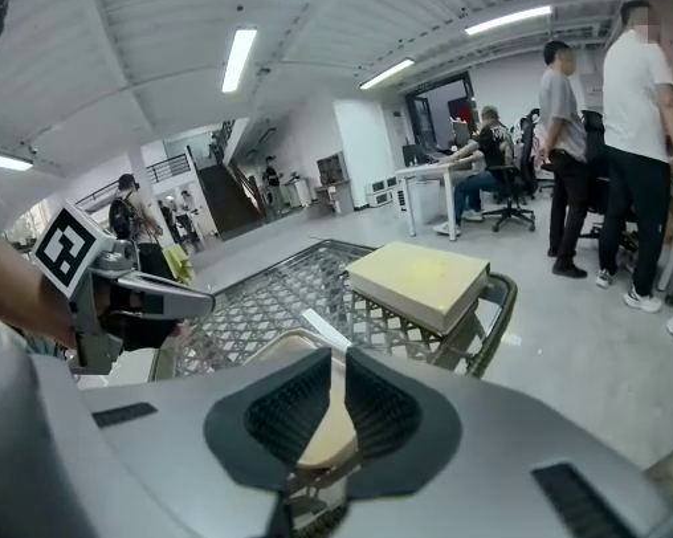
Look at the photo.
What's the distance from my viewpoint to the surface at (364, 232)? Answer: Approximately 2.72 m.
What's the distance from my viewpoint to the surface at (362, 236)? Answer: Approximately 2.60 m.
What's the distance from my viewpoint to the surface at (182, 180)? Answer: Approximately 5.97 m.
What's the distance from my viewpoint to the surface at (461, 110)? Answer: Approximately 3.33 m.
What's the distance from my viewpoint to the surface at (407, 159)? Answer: Approximately 1.93 m.
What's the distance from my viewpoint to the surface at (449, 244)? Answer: Approximately 1.72 m.
